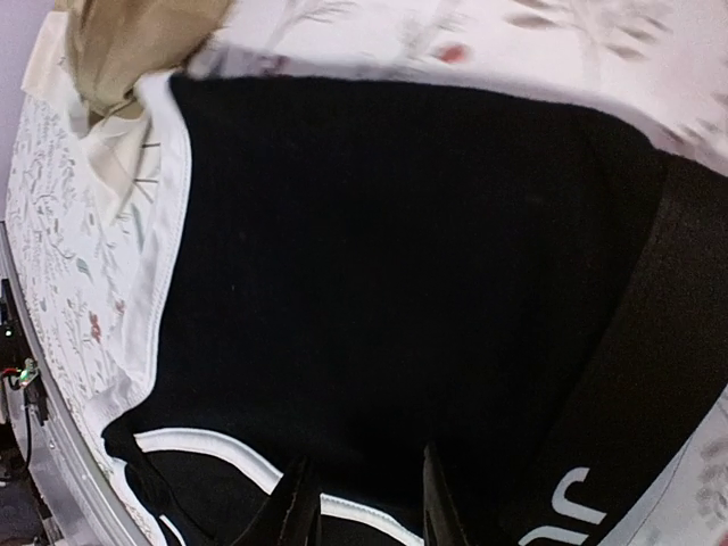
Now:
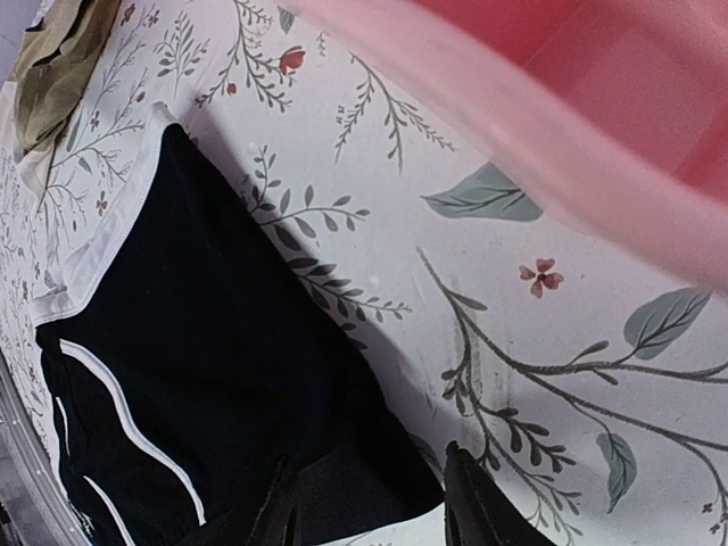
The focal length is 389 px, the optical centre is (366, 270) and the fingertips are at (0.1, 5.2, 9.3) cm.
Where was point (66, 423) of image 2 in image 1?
[183, 545]
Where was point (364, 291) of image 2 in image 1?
out of view
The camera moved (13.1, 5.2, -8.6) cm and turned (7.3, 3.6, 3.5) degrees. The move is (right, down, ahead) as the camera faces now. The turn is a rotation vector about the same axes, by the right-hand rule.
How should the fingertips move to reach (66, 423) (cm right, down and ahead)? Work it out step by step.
In image 1: (183, 545)
Lens distortion: too large to triangulate
Estimated depth ≈ 20.9 cm
Right of the camera ≈ -21.8 cm
Down from the camera ≈ 11.1 cm
Offset = (right, down, depth) − fingertips = (-21.8, 11.1, 20.9) − (0.1, 5.2, 9.3) = (-21.9, 5.9, 11.6) cm
Between the fingers? no
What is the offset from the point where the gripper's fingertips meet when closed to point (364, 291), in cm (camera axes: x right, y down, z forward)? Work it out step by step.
In image 1: out of view, so can't triangulate
Estimated depth ≈ 11.8 cm
Right of the camera = (x − centre x) × depth / focal length = (364 − 366) × 11.8 / 389 = -0.1 cm
Down from the camera = (y − centre y) × depth / focal length = (291 − 270) × 11.8 / 389 = 0.6 cm
Offset = (right, down, depth) − fingertips = (-0.1, 0.6, 11.8) − (0.1, 5.2, 9.3) = (-0.2, -4.6, 2.5) cm
Between the fingers? no
